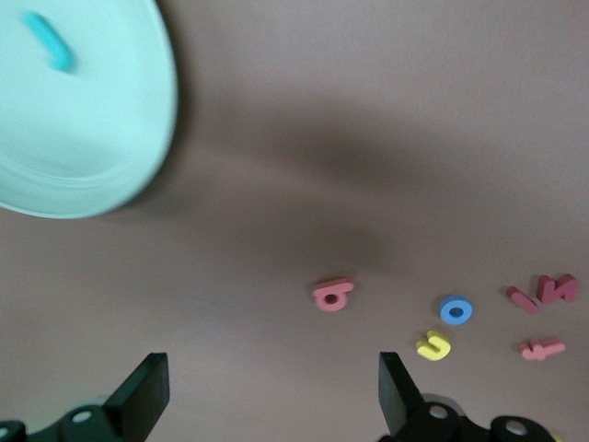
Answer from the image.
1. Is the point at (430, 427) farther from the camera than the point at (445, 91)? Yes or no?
no
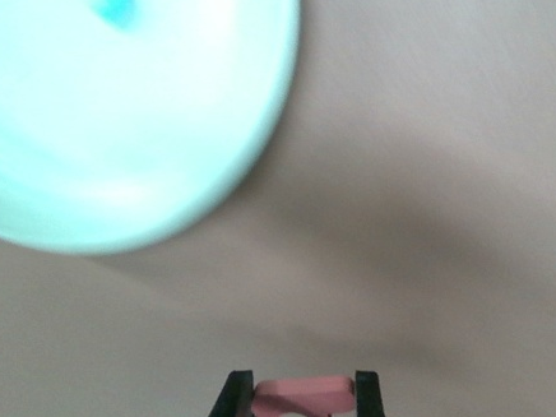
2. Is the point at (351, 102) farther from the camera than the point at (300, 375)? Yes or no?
no
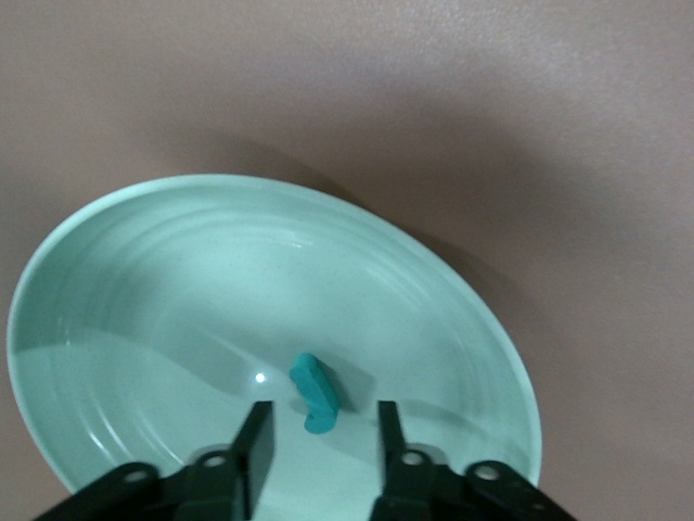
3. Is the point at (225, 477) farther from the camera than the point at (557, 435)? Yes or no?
no
